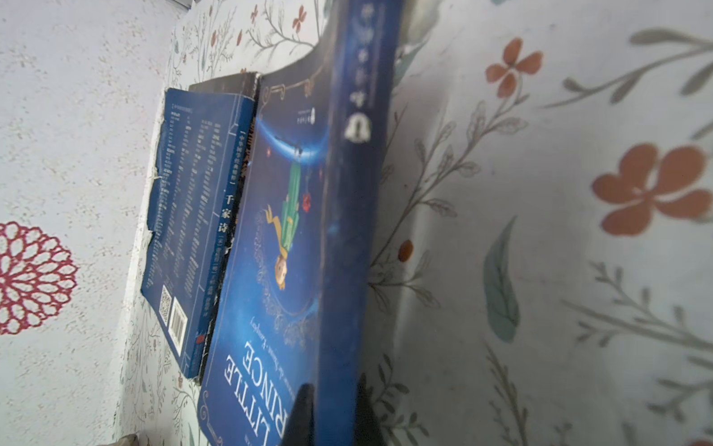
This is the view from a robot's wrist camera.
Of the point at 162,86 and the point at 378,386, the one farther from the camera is the point at 162,86.
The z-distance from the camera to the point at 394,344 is eleven centimetres.
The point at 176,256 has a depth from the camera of twenty-three centimetres.
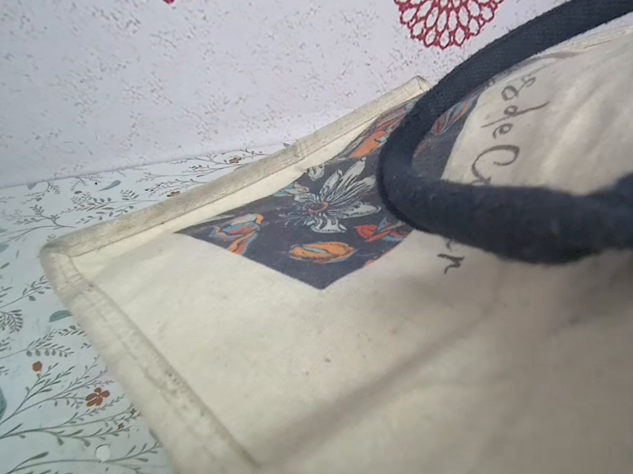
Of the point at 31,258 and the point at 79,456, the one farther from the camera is the point at 31,258.
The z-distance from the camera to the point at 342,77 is fifty-seven centimetres.
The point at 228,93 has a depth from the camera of fifty-six centimetres.
